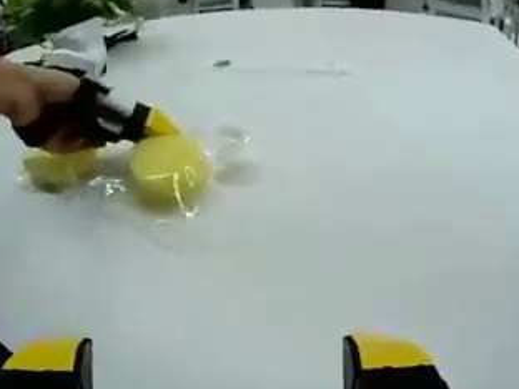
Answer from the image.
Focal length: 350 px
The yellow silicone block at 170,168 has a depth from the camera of 34 cm.
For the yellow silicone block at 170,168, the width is 8 cm.
